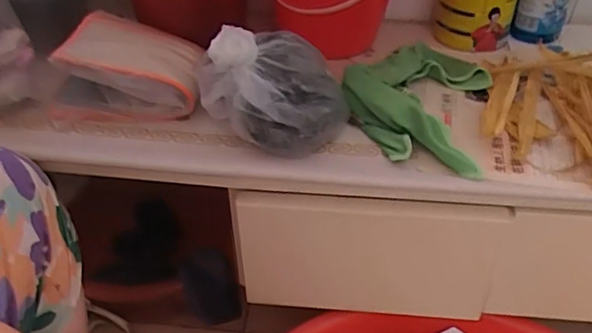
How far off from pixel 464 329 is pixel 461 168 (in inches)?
9.63

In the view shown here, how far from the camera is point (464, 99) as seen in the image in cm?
61.7

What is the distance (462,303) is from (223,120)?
34.0 centimetres

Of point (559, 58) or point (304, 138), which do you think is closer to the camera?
point (304, 138)

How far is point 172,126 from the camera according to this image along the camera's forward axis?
0.572 m

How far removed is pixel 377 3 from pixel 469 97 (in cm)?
16.7

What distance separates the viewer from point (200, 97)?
21.55 inches

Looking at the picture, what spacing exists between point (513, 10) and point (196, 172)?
1.587 ft

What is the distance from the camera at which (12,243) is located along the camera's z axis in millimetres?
456

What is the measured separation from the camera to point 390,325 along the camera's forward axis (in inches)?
25.50

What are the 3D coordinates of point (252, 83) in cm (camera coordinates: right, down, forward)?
(-4.2, -8.1, 51.2)

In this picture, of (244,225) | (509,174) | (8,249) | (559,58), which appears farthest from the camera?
(559,58)

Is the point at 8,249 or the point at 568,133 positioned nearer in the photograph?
the point at 8,249

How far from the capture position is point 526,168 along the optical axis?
0.528 metres

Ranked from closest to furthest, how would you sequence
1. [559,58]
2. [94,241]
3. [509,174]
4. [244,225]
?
[509,174], [244,225], [559,58], [94,241]

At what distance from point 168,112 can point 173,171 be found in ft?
0.254

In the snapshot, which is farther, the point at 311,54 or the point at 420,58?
the point at 420,58

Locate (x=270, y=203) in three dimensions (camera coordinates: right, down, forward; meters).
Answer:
(-0.026, 0.037, 0.539)

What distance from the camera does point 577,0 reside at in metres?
0.774

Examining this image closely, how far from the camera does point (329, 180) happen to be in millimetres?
512

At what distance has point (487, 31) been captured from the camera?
71.0cm

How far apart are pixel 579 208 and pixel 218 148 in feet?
1.198

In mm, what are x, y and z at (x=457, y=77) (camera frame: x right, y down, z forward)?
(195, -107, 635)
